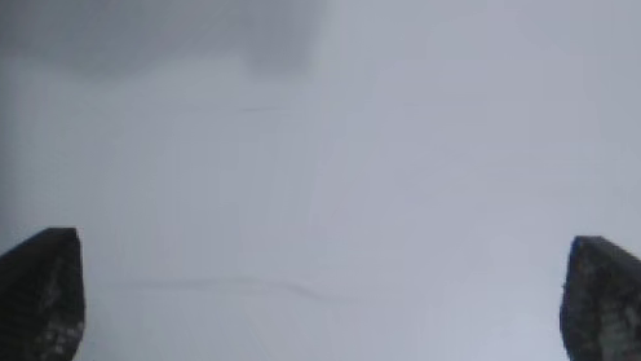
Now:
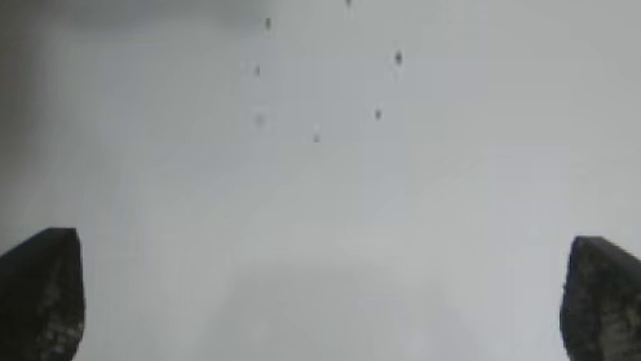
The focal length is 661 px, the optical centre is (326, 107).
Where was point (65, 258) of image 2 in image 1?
on the gripper
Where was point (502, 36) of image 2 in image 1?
out of view
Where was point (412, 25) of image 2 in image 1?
out of view
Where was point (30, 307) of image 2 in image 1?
on the gripper
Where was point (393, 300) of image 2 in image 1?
out of view
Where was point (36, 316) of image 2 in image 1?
on the gripper
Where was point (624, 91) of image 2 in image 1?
out of view
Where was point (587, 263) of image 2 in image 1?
on the gripper
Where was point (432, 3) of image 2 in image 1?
out of view
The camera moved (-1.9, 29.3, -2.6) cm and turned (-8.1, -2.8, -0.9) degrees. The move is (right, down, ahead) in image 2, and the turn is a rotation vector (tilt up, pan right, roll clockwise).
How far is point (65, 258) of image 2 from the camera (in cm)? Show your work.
Match in image 1: it moves with the camera, so can't triangulate
Depth by eye ≈ 11.3 cm
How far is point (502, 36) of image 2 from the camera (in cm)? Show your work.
Match in image 1: out of view, so can't triangulate
Depth by eye ≈ 32.2 cm
